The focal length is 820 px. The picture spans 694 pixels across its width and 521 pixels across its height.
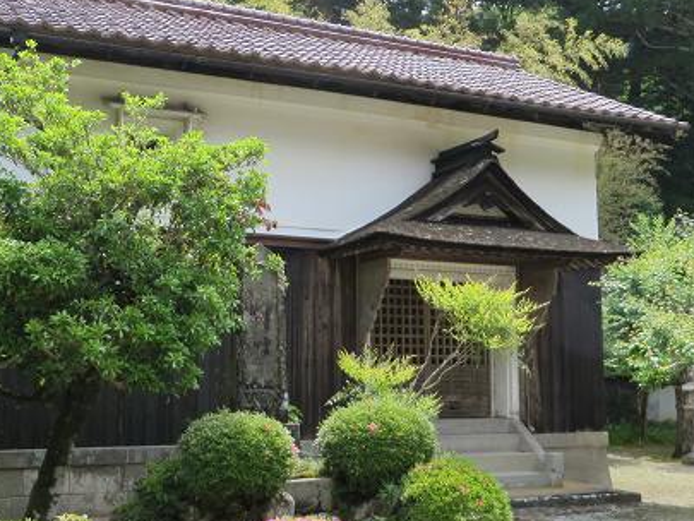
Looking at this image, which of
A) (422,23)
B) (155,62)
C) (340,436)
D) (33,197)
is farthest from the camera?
(422,23)

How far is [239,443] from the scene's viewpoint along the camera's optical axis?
22.7 feet

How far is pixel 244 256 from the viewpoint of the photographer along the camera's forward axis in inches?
268

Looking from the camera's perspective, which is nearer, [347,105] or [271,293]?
[271,293]

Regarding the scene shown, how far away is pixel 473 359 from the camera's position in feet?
45.3

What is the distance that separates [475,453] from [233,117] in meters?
5.96

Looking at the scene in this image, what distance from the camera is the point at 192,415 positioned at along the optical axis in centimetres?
1015

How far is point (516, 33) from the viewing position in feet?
80.4

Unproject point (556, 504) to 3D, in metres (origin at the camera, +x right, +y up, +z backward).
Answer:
(2.86, -3.36, -11.54)

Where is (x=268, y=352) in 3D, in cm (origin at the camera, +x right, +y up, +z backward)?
(-81, -93, -834)

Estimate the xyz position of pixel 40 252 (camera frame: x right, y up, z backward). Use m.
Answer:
(-2.16, 0.05, -5.66)

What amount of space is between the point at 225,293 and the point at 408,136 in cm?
664

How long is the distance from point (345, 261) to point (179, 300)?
5.70 meters

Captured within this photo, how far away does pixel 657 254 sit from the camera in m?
17.2

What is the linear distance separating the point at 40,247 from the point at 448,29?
2093 cm

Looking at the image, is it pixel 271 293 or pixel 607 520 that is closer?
pixel 271 293

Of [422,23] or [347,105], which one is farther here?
[422,23]

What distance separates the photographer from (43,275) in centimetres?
559

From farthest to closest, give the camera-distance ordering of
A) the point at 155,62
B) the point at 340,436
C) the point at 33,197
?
the point at 155,62 > the point at 340,436 > the point at 33,197

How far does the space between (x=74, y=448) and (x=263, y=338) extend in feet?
9.14

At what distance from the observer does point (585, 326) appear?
532 inches

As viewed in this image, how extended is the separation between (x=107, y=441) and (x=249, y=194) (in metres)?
4.42

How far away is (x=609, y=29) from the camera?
2773 cm
